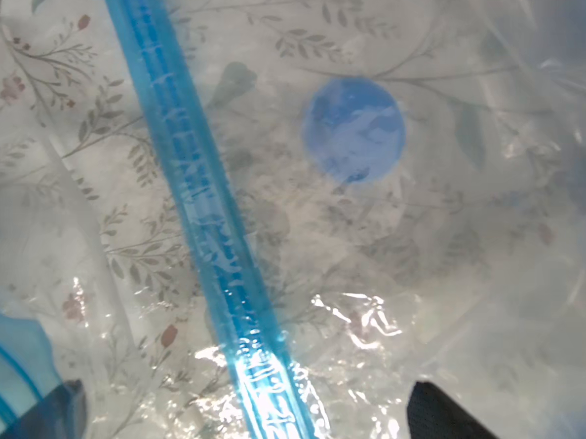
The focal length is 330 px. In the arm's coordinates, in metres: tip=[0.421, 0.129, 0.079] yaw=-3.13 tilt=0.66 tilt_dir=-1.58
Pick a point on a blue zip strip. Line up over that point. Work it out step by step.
Blue zip strip: at (197, 199)
Where the gripper would land: (252, 354)
Error right in the image ≈ -0.029 m
Error up in the image ≈ 0.071 m
Image right, in the arm's axes = (cos(yaw), sin(yaw)) = (cos(-3.13), sin(-3.13)) = (-1.000, -0.012)
Image up, in the arm's axes = (-sin(yaw), cos(yaw)) = (0.012, -1.000)
Move = error right · image right + error up · image up = -0.029 · (-1.000, -0.012) + 0.071 · (0.012, -1.000) = (0.030, -0.071) m
New position = tip + move = (0.421, 0.129) + (0.030, -0.071) = (0.451, 0.058) m
Length of the move = √(0.030² + (-0.071)²) = 0.077 m
Lined up before moving (within 0.02 m)? 0.077 ≥ 0.02, so no
